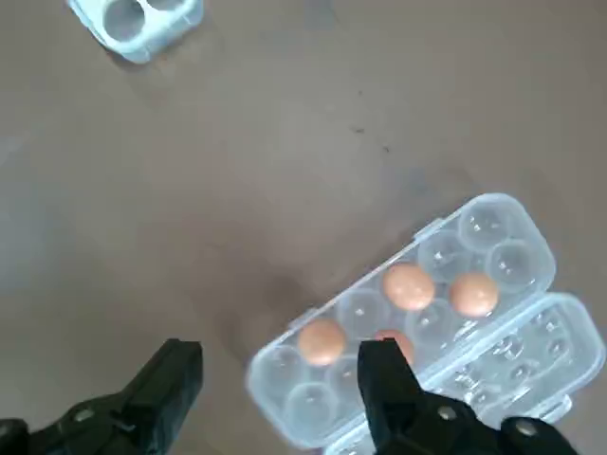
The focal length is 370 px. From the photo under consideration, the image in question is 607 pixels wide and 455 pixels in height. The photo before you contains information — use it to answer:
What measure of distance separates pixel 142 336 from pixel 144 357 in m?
0.02

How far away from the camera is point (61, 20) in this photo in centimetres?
35.2

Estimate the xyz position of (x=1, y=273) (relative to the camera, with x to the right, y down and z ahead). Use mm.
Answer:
(-310, 43, 370)

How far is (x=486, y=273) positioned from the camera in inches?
13.85

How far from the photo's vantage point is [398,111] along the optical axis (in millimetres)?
364

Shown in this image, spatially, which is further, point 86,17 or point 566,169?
point 566,169

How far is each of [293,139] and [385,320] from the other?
0.20m

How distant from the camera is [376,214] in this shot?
37.1 cm

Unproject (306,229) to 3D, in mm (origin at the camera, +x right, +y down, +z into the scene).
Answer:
(0, -2, 372)

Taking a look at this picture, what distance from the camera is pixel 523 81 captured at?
0.36 m

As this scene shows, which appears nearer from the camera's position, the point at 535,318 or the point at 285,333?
the point at 285,333

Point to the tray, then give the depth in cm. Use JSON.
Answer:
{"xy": [495, 214], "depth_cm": 35.0}

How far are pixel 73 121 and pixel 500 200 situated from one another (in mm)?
418

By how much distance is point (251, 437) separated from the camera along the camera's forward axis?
387mm

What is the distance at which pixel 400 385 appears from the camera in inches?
3.99

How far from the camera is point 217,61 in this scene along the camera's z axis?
1.175ft

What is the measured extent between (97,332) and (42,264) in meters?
0.09
